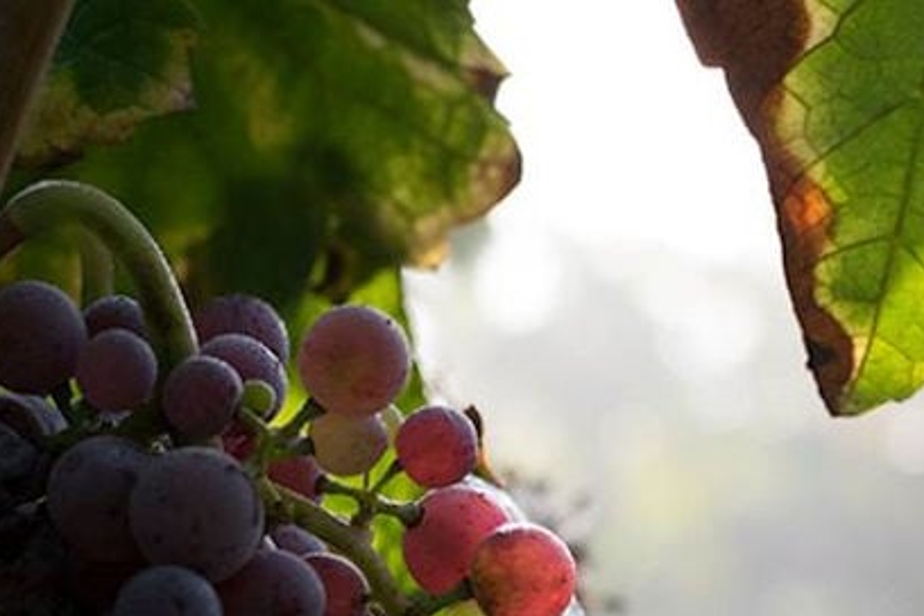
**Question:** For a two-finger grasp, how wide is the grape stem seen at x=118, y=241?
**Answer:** 0.5 cm.

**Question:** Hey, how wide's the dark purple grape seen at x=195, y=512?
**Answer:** 1.4 cm.

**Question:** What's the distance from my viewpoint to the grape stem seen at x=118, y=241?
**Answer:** 41.5 cm.

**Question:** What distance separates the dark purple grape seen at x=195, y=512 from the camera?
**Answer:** 38.3 cm.

